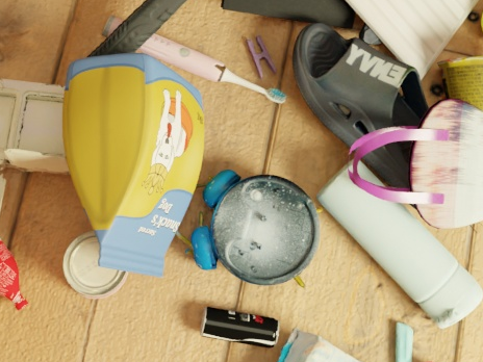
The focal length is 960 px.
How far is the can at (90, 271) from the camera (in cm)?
99.2
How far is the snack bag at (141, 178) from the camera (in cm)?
97.3
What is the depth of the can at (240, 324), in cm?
101.8
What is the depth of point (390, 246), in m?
1.018
